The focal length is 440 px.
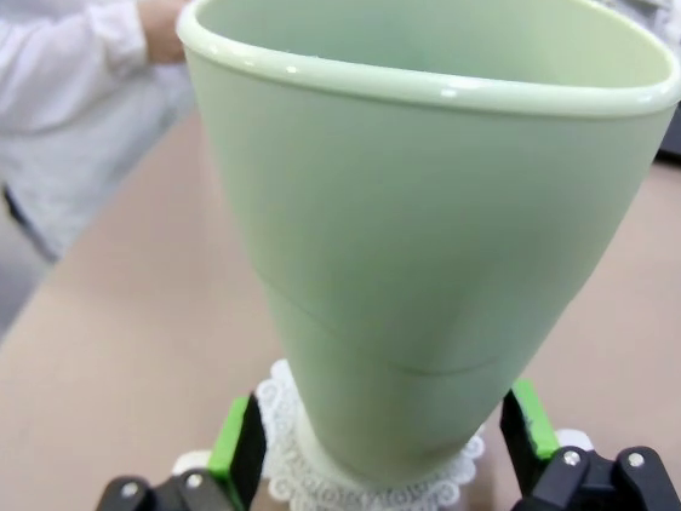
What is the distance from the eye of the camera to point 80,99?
0.398 m

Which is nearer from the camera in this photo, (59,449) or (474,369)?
(474,369)

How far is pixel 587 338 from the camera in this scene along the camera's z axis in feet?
0.654

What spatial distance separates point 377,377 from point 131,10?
1.536 feet

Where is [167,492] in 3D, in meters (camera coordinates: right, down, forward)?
(-0.039, 0.054, 0.085)

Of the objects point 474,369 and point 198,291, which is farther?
point 198,291

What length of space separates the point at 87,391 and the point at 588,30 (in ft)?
0.768

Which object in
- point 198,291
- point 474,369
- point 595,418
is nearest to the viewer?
point 474,369

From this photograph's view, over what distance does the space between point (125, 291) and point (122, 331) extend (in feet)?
0.091

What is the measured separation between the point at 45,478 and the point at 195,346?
10.0 cm

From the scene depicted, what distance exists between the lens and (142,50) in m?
0.400

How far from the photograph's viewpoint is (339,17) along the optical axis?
9.6 centimetres

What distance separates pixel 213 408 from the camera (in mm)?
179

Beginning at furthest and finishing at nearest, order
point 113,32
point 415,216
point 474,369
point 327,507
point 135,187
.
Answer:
point 113,32
point 135,187
point 327,507
point 474,369
point 415,216

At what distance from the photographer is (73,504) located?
0.142 meters

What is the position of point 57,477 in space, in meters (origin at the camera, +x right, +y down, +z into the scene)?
(-0.125, 0.099, 0.149)

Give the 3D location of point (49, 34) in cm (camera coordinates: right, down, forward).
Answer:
(-29.8, -22.4, 33.9)

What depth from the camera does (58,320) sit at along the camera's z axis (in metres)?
0.210

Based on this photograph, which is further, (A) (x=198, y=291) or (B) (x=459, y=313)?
(A) (x=198, y=291)

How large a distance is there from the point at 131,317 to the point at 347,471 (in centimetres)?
13.7

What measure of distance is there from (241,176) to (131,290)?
0.192 m

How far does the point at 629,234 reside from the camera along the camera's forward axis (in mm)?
254

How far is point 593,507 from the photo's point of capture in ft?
0.266
